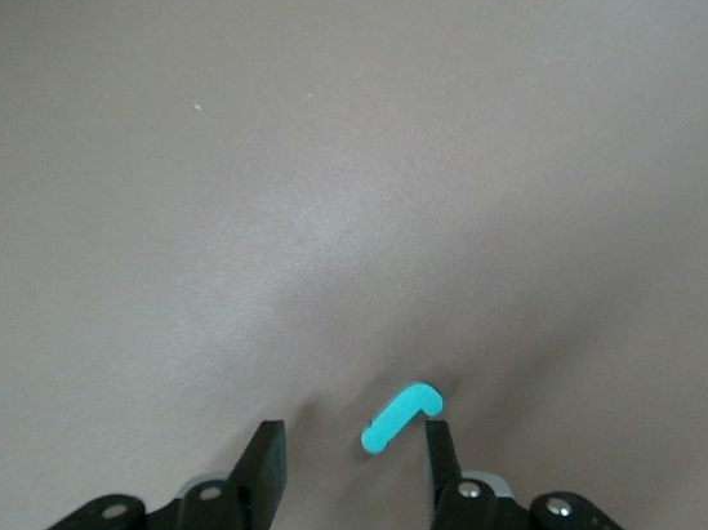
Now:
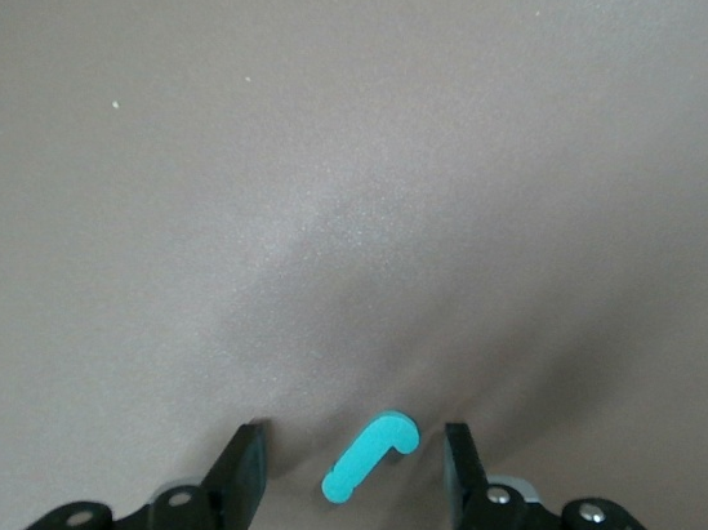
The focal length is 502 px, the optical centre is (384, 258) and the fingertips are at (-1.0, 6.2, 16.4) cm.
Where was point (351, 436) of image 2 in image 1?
[385, 401]
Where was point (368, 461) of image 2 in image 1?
[400, 420]
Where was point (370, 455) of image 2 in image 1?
[402, 416]
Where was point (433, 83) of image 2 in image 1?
[460, 109]
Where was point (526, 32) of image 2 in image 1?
[536, 75]
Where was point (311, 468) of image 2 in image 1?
[351, 426]
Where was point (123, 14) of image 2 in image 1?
[208, 33]
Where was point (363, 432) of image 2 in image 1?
[395, 398]
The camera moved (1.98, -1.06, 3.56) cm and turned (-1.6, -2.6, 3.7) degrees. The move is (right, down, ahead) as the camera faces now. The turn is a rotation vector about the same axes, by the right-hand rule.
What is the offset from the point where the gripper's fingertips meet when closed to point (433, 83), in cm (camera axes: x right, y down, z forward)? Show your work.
In image 1: (460, 109)
Lens distortion: small
Corrected for the turn = (460, 109) rotated by (1.6, 2.6, -3.7) degrees = (474, 87)
Disparity in x = 474 − 433 = 41 px
Pixels from centre = 474 − 384 = 90 px
Depth = (focal length × move right − pixels from centre × move ahead) / disparity = (502 × 1.98 − 90 × 3.56) / 41 = (993.96 − 320.4) / 41 = 673.56 / 41 = 16.4 cm
Right of the camera = (x − centre x) × depth / focal length = (433 − 384) × 16.4 / 502 = 1.6 cm
Down from the camera = (y − centre y) × depth / focal length = (83 − 258) × 16.4 / 502 = -5.7 cm
From the fingertips = (right, down, depth) − fingertips = (1.6, -5.7, 16.4) − (-1.0, 6.2, 16.4) = (2.6, -11.9, 0.0) cm
Would the fingertips close on that exact spot? no
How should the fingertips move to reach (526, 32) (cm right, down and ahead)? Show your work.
In image 1: (536, 75)
Lens distortion: small
Corrected for the turn = (536, 75) rotated by (1.6, 2.6, -3.7) degrees = (550, 46)
Disparity in x = 550 − 526 = 24 px
Pixels from centre = 550 − 384 = 166 px
Depth = (focal length × move right − pixels from centre × move ahead) / disparity = (502 × 1.98 − 166 × 3.56) / 24 = (993.96 − 590.96) / 24 = 403 / 24 = 16.8 cm
Right of the camera = (x − centre x) × depth / focal length = (526 − 384) × 16.8 / 502 = 4.8 cm
Down from the camera = (y − centre y) × depth / focal length = (32 − 258) × 16.8 / 502 = -7.6 cm
From the fingertips = (right, down, depth) − fingertips = (4.8, -7.6, 16.8) − (-1.0, 6.2, 16.4) = (5.8, -13.8, 0.4) cm
Would the fingertips close on that exact spot? no
